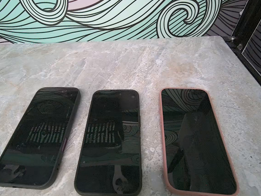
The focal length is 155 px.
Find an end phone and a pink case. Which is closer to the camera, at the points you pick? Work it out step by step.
End phone: at (37, 138), depth ~ 20.5 cm
Pink case: at (204, 193), depth ~ 15.8 cm
Comparison: 15.8 < 20.5
Closer: pink case
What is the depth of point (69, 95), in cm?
25.2
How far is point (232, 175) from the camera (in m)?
0.164
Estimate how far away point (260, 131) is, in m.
0.207
